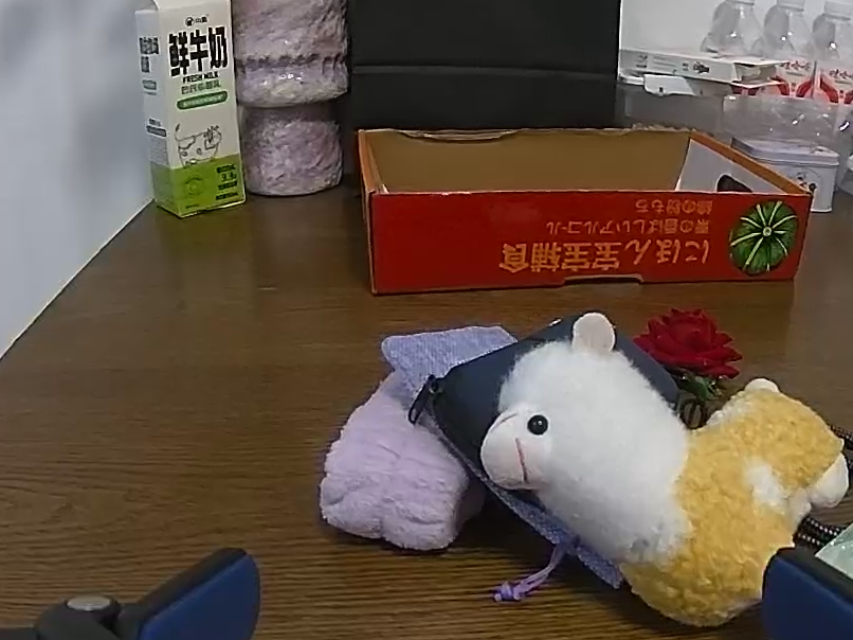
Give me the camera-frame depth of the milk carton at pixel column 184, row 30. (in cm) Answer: 60.9
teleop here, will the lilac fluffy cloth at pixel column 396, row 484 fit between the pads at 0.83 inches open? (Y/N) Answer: N
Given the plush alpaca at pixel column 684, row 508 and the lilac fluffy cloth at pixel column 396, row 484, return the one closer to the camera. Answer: plush alpaca
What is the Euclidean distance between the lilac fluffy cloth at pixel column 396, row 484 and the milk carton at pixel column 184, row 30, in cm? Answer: 52.8
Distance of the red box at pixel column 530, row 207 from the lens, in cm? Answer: 51.0
